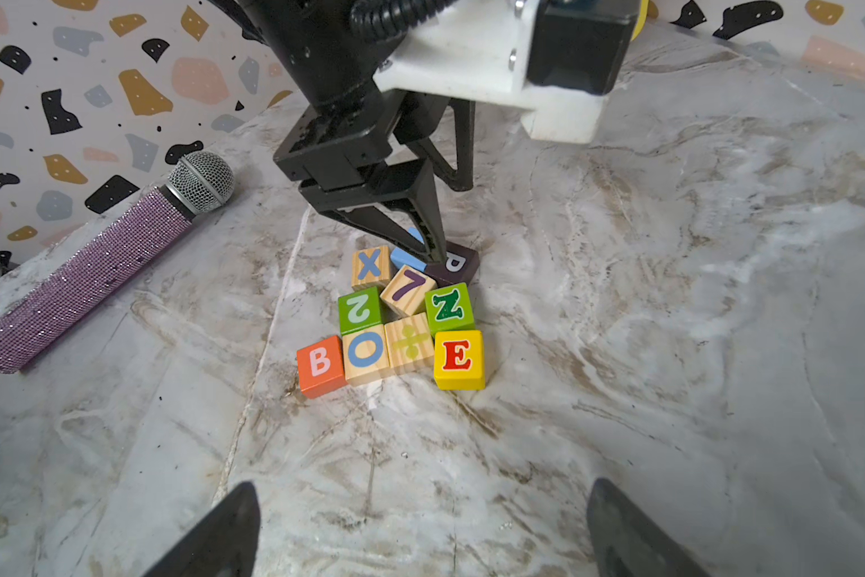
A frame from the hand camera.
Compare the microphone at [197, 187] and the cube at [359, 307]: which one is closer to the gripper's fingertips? cube
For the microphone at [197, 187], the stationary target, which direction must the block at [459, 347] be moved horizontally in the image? left
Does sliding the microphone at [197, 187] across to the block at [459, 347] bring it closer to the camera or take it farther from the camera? closer
